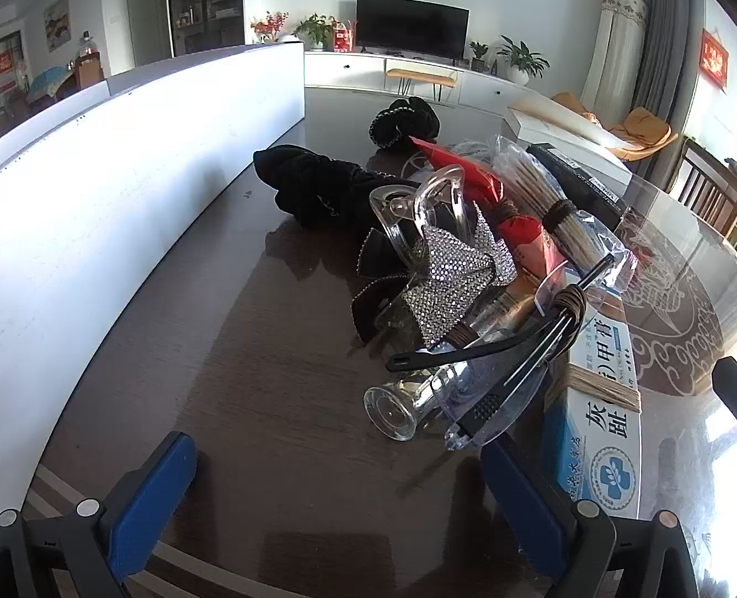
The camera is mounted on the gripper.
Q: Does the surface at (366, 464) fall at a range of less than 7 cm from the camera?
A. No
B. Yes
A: A
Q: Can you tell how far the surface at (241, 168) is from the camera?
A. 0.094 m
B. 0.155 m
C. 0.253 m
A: C
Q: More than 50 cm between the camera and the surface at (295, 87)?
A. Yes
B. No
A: B
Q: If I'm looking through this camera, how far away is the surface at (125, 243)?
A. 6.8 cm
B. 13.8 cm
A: B
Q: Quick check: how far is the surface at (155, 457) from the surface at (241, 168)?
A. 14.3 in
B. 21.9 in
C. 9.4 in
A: C
